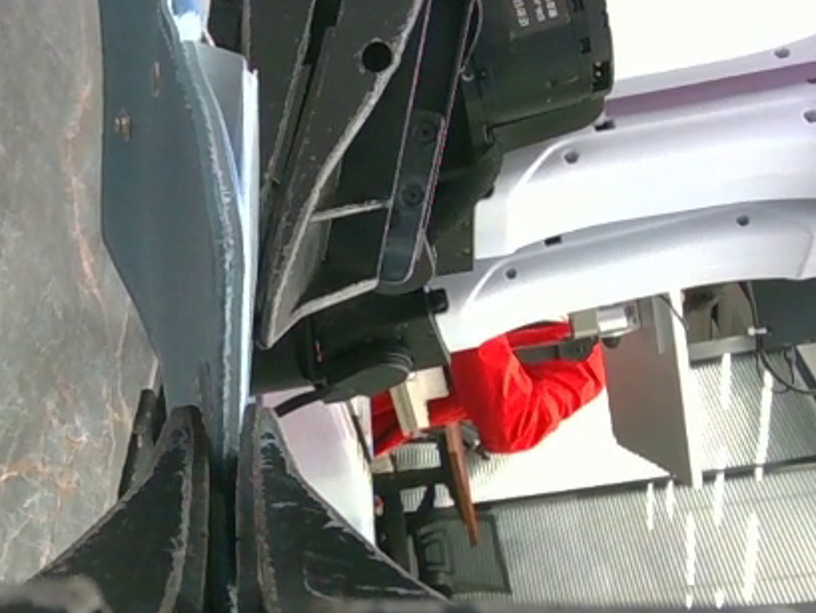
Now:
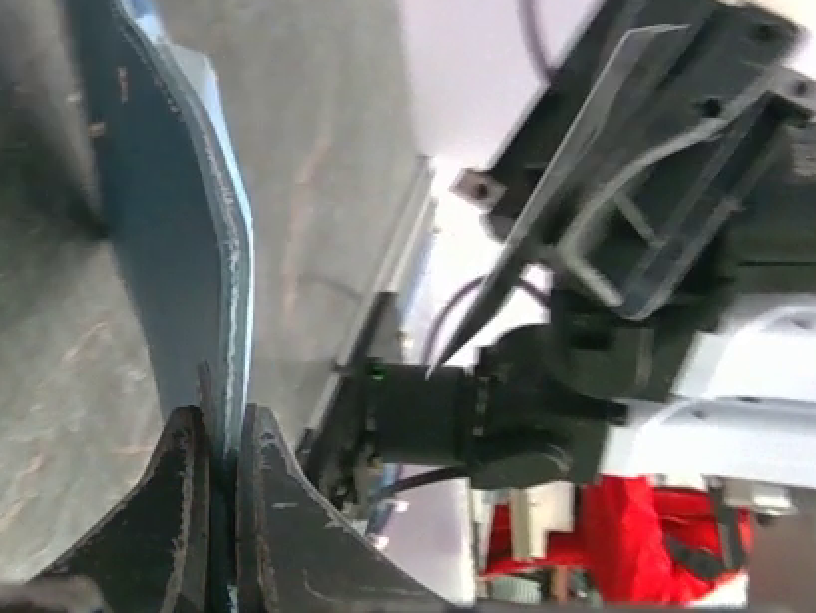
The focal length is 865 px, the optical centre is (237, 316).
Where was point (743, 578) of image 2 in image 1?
[603, 394]
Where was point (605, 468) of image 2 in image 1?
[447, 348]
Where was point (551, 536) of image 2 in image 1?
[430, 403]
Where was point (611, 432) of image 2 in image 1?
[438, 321]
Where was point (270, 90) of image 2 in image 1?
[4, 47]
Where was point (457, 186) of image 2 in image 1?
hidden
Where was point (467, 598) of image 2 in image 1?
[363, 489]
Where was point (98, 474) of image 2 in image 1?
out of view
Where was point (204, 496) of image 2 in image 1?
on the gripper
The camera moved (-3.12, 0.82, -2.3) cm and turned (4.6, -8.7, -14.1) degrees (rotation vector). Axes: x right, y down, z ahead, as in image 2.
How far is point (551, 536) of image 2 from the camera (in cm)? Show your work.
Match in image 1: (430, 403)
Lens distortion: small
Without the rotation = (430, 403) rotated by (-4.6, 8.7, 14.1) degrees = (538, 543)
Parallax in x = 538 - 551 = -13 px
Pixels from centre = 538 - 237 = 301 px
Depth = (focal length * move right - pixels from centre * move ahead) / parallax = (865 * (-3.12) - 301 * (-2.3)) / (-13) = (-2698.8 - (-692.3)) / (-13) = -2006.5 / (-13) = 154.3 cm
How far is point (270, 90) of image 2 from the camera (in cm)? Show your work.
Match in image 1: (4, 47)
Lens distortion: small
Without the rotation = (4, 47) rotated by (-4.6, 8.7, 14.1) degrees = (203, 96)
Parallax in x = 203 - 270 = -67 px
Pixels from centre = 203 - 237 = -34 px
Depth = (focal length * move right - pixels from centre * move ahead) / parallax = (865 * (-3.12) - (-34) * (-2.3)) / (-67) = (-2698.8 - 78.2) / (-67) = -2777 / (-67) = 41.4 cm
